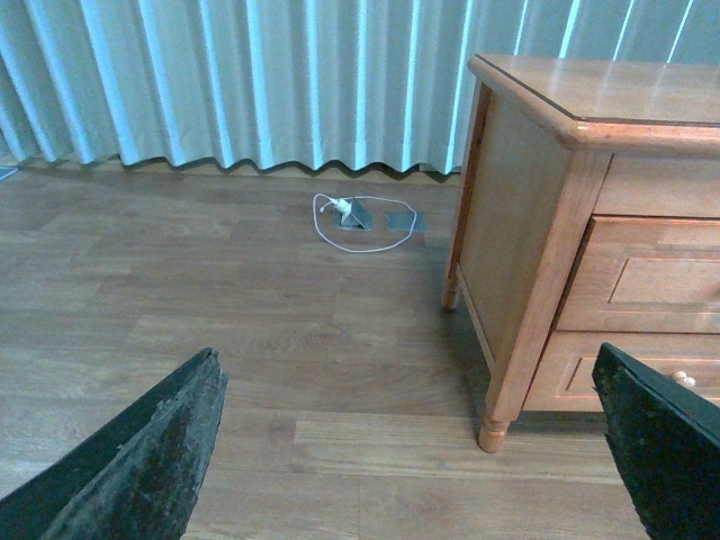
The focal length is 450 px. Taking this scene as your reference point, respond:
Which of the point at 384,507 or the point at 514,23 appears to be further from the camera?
the point at 514,23

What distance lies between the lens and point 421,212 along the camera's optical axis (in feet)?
4.657

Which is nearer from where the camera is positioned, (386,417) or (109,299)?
(386,417)

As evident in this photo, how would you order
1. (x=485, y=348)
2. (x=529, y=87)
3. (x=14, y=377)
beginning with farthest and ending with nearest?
1. (x=14, y=377)
2. (x=485, y=348)
3. (x=529, y=87)

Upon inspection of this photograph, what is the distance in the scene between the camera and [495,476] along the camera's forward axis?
662 millimetres

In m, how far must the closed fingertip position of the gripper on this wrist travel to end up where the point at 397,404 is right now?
0.706

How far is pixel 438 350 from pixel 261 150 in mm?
1025

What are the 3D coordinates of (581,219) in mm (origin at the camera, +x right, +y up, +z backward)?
(220, 56, -445)

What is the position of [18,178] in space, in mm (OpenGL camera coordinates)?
(-1171, 336, -1524)

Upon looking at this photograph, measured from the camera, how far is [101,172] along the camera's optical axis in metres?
1.579

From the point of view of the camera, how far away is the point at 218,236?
123.9 centimetres

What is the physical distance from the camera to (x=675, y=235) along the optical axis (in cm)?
46.3

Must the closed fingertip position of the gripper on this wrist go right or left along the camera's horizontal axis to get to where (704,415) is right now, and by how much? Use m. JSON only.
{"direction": "right", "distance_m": 0.051}

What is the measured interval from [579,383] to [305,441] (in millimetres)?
412

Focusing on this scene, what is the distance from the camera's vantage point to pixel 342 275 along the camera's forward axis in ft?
3.617

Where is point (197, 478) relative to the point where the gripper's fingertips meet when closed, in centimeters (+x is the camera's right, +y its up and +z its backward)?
(-4.2, -2.0, 1.0)

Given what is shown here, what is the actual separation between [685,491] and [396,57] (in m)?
1.548

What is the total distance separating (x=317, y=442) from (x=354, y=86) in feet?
3.810

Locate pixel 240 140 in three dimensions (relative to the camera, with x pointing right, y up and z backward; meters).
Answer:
(-0.422, 0.480, -1.579)

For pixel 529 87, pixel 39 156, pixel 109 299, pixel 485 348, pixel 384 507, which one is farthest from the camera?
pixel 39 156

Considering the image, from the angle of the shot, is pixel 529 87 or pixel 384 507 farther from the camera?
pixel 384 507

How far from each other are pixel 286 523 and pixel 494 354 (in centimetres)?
37.2

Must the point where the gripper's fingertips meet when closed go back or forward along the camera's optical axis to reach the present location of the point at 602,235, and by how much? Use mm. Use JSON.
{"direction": "forward", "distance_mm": 357}

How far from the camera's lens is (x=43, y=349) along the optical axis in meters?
0.861

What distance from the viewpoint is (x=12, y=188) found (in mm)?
1456

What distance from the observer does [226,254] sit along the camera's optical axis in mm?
1162
